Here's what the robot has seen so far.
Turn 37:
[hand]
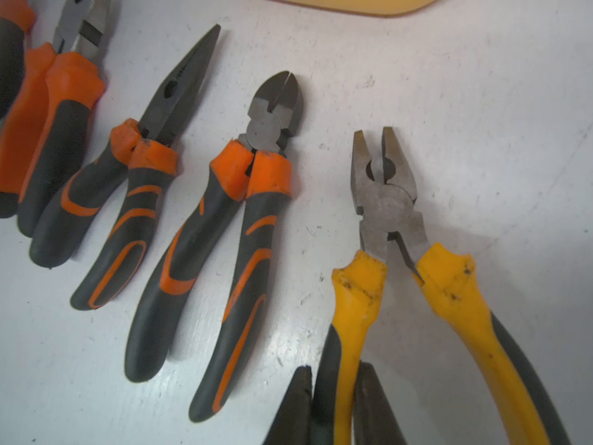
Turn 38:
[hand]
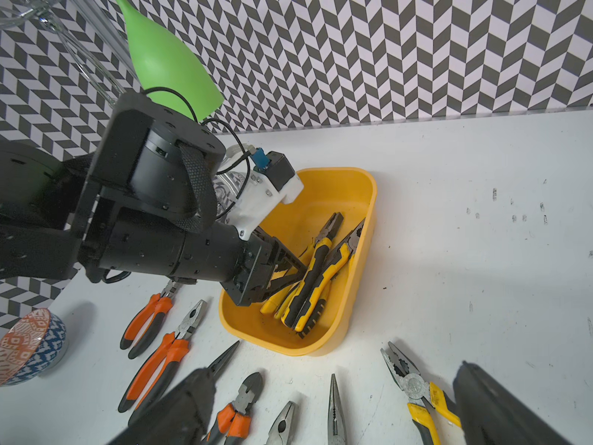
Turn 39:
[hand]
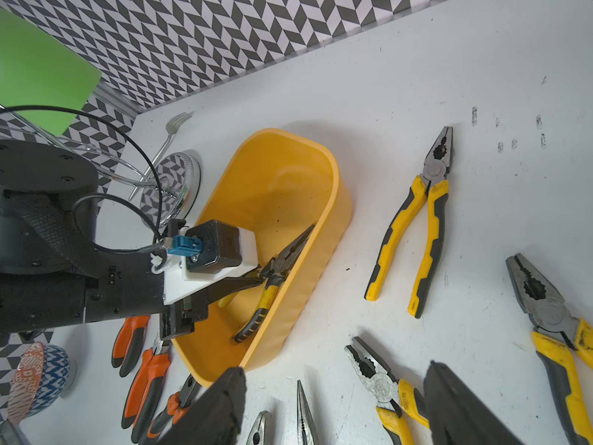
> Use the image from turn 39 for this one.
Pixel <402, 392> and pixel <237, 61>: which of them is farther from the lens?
pixel <237, 61>
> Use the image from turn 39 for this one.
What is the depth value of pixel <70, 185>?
0.166 metres
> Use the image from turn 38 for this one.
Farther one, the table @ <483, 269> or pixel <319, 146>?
pixel <319, 146>
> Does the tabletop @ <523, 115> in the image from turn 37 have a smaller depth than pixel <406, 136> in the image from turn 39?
yes
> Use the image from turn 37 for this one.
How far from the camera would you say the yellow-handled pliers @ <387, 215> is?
0.099 metres
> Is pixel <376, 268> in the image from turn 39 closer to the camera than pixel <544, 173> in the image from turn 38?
yes
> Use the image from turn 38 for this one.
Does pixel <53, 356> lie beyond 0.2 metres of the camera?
yes
